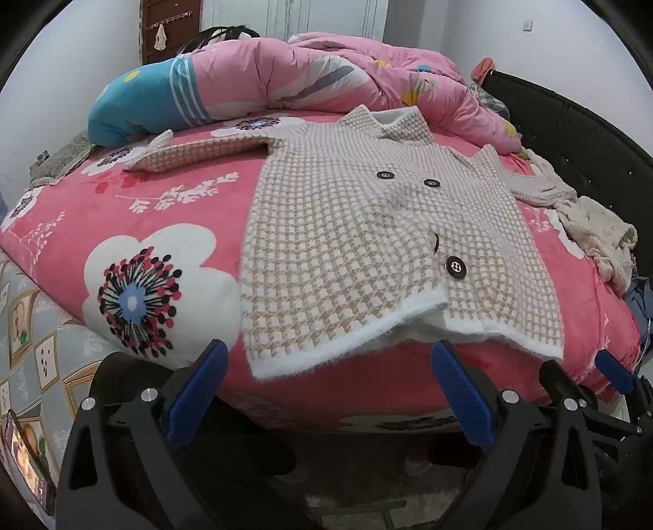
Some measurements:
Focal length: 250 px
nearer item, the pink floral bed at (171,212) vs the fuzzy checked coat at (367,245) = fuzzy checked coat
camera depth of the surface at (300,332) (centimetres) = 20.2
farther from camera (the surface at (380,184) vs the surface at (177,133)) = surface at (177,133)
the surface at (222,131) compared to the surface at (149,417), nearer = surface at (149,417)
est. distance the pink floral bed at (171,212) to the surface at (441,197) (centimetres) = 38.7
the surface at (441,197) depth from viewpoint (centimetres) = 32.9
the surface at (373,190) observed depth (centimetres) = 30.7
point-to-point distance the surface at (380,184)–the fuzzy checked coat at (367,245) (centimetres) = 12.3
